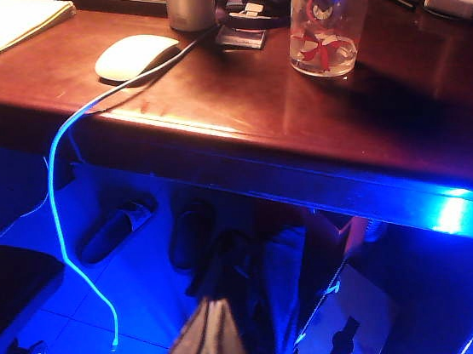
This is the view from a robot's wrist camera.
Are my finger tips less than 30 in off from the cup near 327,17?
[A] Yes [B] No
A
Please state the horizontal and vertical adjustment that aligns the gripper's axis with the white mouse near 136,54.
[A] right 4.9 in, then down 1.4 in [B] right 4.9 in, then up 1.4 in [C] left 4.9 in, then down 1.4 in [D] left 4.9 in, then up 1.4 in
C
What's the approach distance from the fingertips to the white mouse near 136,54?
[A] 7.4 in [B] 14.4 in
B
